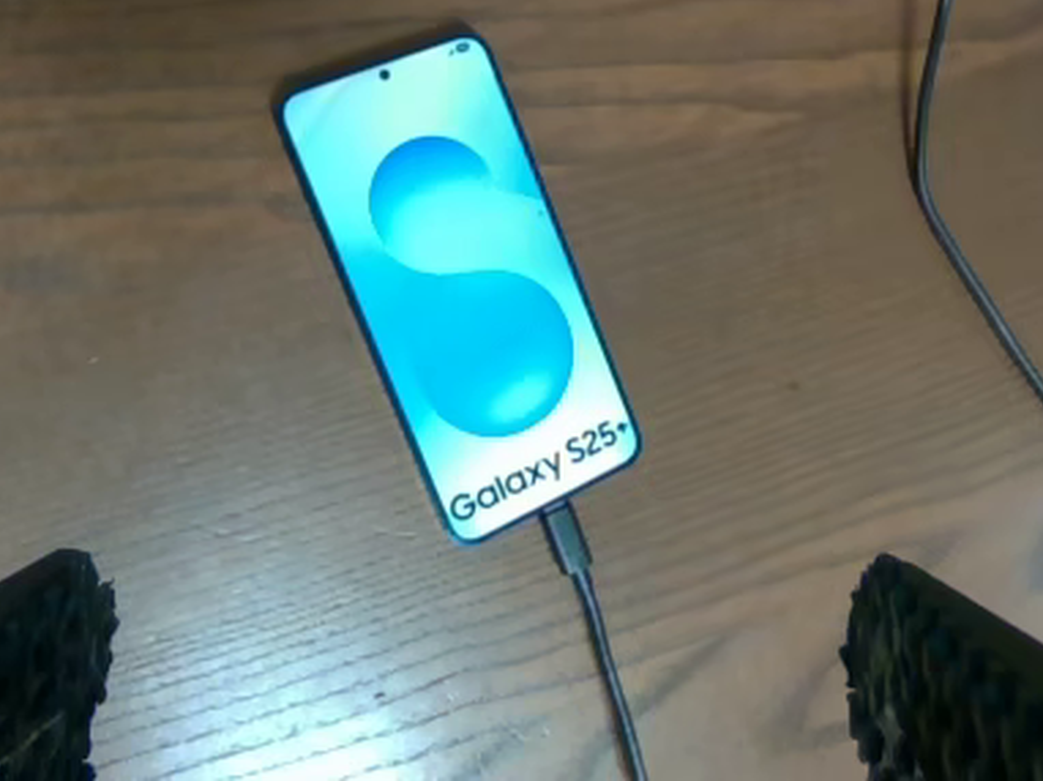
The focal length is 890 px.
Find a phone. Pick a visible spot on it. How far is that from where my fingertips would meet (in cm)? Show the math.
Where the fingertips would meet: at (478, 604), depth ≈ 9.5 cm
Phone: at (399, 124), depth ≈ 28.7 cm
Ahead = object depth - fingertip depth = 28.7 - 9.5 = 19.2 cm
Right of the fingertips ≈ -2.7 cm
Down from the fingertips ≈ -8.7 cm
Total distance = √(ahead² + right² + down²) = √(19.2² + (-2.7)² + (-8.7)²) = 21.3 cm
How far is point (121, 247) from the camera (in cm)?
26.6
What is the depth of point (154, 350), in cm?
26.8
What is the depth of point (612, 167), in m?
0.32
